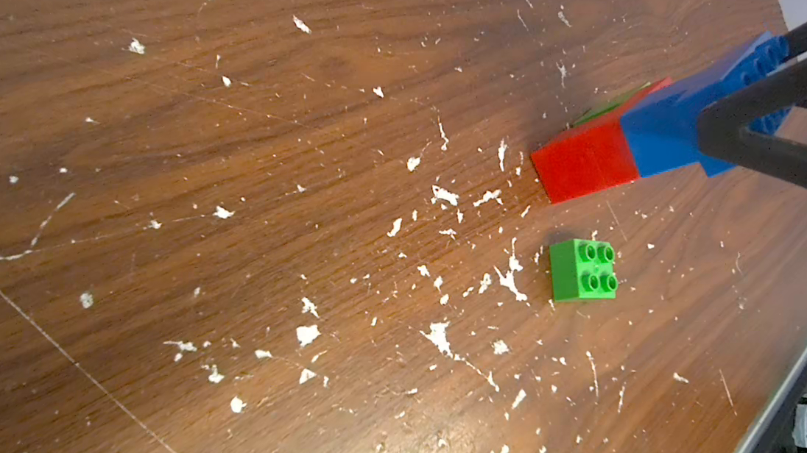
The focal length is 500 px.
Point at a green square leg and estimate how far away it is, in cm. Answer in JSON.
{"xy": [580, 259], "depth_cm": 28.3}
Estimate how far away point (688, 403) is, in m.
0.353
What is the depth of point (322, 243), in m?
0.219
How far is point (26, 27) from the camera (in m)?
0.172
